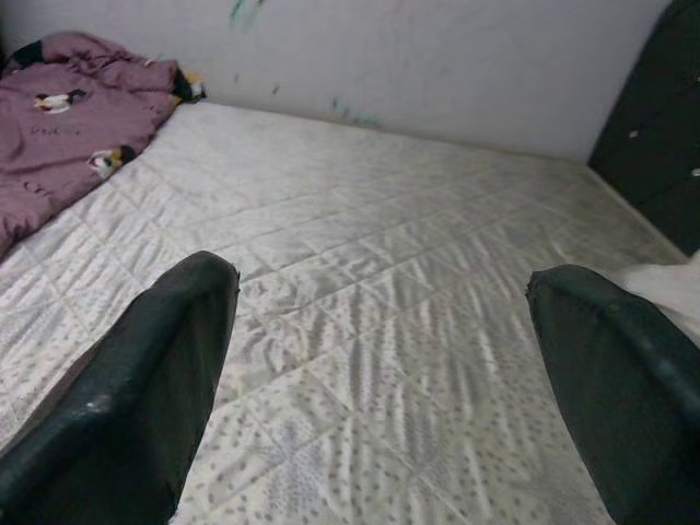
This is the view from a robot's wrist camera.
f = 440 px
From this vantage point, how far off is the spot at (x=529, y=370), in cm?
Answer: 64.5 cm
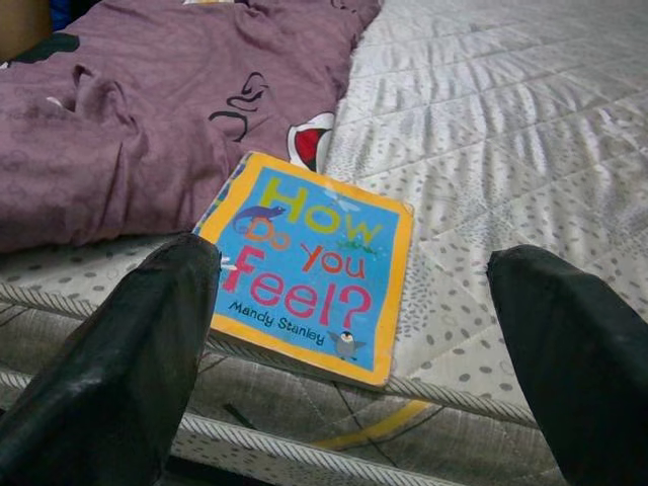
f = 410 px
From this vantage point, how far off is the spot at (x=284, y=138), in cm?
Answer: 41.1 cm
